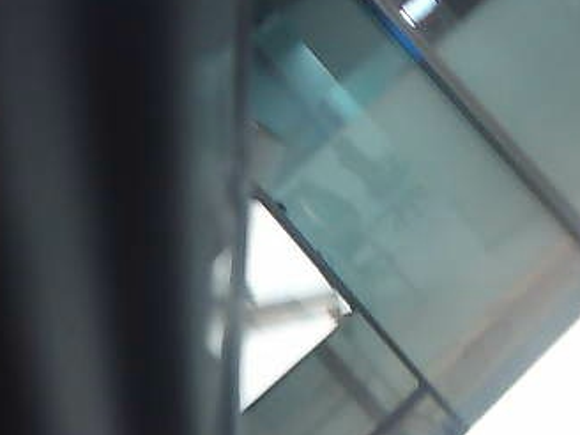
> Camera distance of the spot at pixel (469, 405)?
2.99 m.
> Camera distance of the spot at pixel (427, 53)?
3.17 m.
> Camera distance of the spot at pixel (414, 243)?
3.13 m.
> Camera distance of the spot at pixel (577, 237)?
3.20 m.
